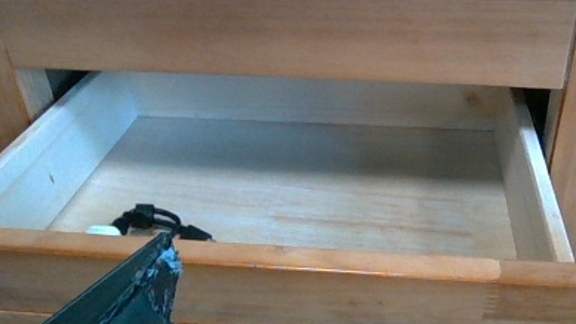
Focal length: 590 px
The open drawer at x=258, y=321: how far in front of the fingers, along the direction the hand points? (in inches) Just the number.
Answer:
4.2
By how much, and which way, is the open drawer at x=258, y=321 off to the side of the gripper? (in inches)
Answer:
left by 2.1
